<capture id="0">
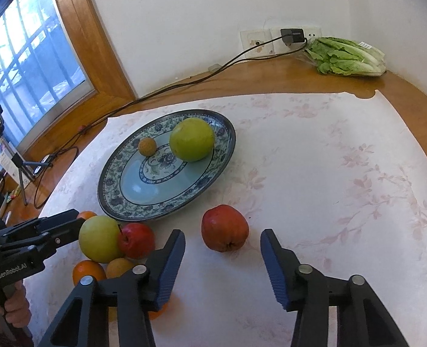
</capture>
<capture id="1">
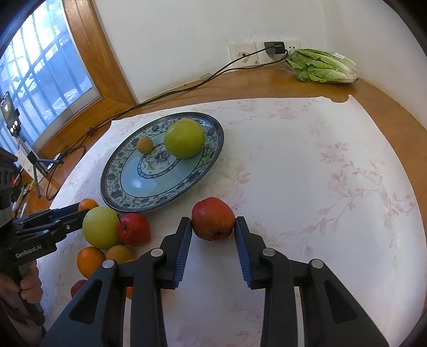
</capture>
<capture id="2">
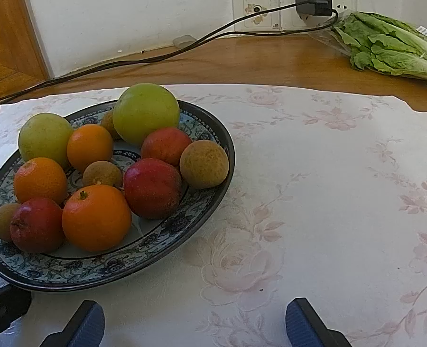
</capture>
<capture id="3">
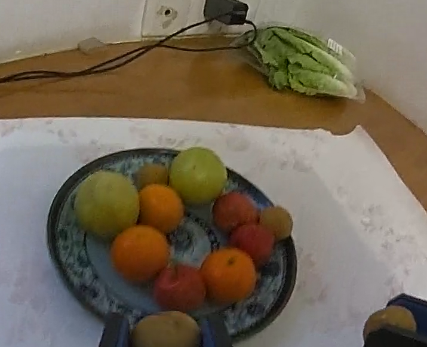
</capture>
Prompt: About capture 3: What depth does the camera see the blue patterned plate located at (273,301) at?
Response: 0.225m.

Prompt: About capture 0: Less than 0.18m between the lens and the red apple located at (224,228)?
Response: yes

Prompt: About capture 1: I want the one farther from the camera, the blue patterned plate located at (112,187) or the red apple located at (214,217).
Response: Farther: the blue patterned plate

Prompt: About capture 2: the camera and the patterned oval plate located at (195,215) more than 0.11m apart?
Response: yes

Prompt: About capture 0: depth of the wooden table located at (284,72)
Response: Roughly 0.345m from the viewpoint.

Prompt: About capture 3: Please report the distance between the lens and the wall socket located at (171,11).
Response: I'd say 0.562m.

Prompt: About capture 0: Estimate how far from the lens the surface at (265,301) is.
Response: Around 0.096m.

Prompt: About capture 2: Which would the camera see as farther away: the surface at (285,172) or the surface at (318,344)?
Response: It's the surface at (285,172).

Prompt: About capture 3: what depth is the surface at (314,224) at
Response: About 0.321m from the camera.

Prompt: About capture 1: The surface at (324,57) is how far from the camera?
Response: About 0.256m.

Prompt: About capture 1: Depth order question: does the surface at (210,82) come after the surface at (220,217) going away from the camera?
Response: yes

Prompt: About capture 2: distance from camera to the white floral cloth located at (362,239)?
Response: The depth is 0.139m.

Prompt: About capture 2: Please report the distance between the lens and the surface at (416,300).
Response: I'd estimate 0.107m.

